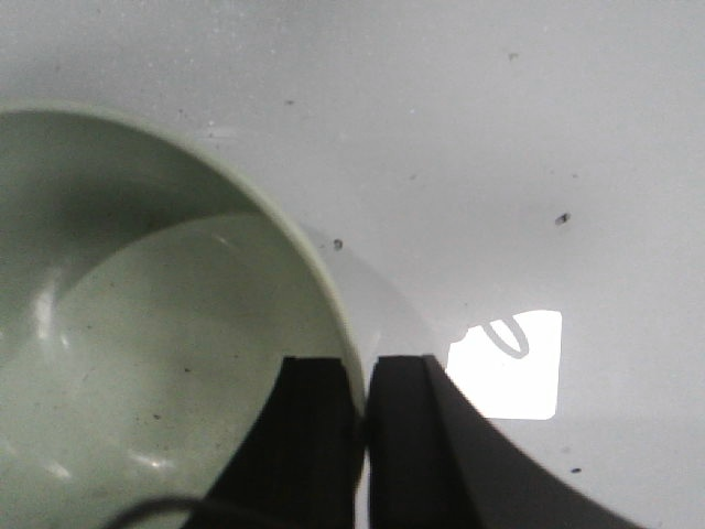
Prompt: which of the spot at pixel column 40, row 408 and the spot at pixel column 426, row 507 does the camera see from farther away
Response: the spot at pixel column 40, row 408

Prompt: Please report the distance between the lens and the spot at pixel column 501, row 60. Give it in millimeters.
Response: 157 mm

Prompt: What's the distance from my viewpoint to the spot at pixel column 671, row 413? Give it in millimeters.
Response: 168 mm

